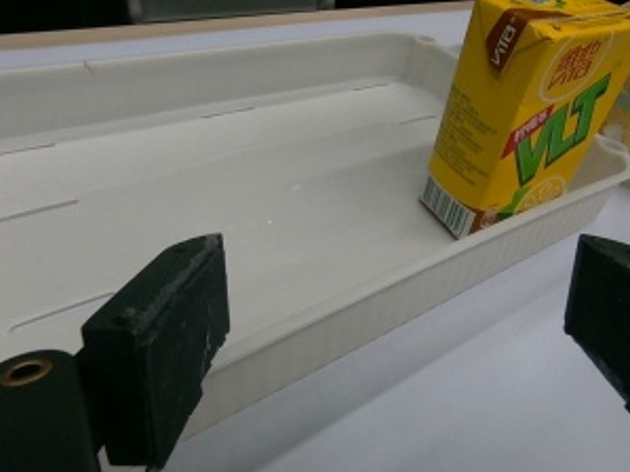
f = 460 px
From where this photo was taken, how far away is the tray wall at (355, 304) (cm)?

15.5 cm

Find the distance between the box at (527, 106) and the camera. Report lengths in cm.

17.7 cm

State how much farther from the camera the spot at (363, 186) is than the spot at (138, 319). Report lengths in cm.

19.4 cm

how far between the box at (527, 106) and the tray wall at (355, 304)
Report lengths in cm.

10.7 cm

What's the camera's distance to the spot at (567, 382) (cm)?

17.9 cm

